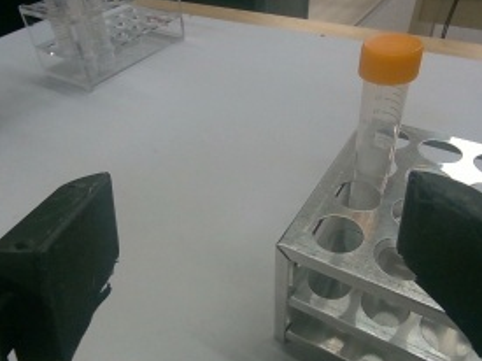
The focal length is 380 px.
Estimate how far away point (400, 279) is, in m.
0.13
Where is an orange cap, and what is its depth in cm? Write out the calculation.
Pixel: (393, 49)
Endpoints: (361, 59), (419, 59)
Span in the image = 419 - 361 = 58 px
True span ~ 1.9 cm
Distance = focal length * true span / span in the image = 380 * 1.9 / 58 = 12.4 cm
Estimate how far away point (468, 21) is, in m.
1.30
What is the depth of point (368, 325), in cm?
14.8
